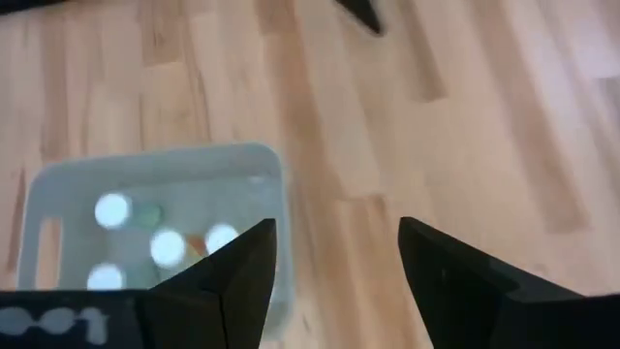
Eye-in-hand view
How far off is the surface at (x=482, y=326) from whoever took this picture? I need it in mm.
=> The surface at (x=482, y=326) lies at roughly 61 mm from the camera.
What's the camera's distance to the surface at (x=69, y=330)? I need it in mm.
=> The surface at (x=69, y=330) appears at a camera distance of 36 mm.
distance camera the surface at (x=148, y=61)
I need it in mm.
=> The depth of the surface at (x=148, y=61) is 326 mm.
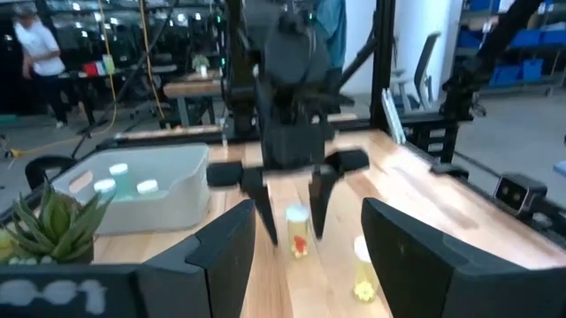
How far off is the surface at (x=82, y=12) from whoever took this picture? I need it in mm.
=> The surface at (x=82, y=12) lies at roughly 3557 mm from the camera.
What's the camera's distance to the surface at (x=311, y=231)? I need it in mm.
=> The surface at (x=311, y=231) appears at a camera distance of 380 mm.
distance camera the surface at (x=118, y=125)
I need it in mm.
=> The depth of the surface at (x=118, y=125) is 3603 mm.
